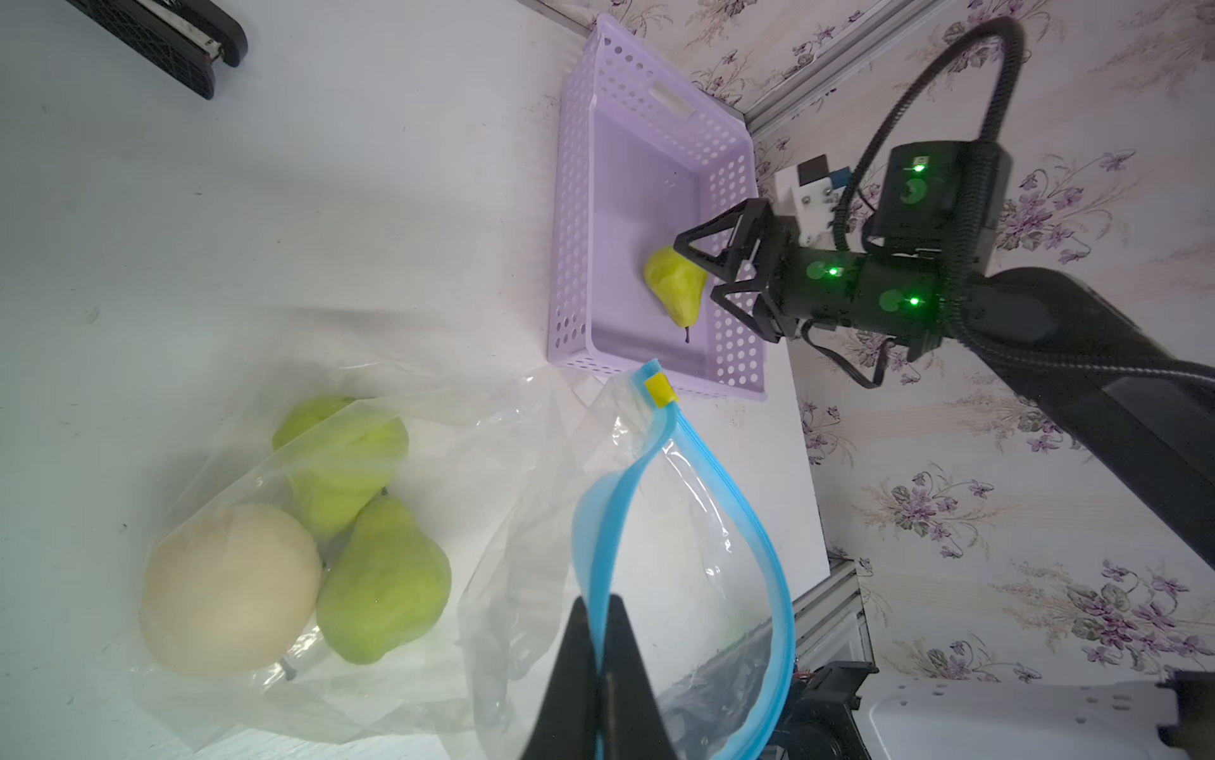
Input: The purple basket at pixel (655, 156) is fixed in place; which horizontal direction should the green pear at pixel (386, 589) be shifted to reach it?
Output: right
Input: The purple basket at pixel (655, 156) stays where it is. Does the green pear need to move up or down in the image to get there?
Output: up
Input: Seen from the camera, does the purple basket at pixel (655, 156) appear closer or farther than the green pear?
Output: farther
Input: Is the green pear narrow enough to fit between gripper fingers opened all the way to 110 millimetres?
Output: yep
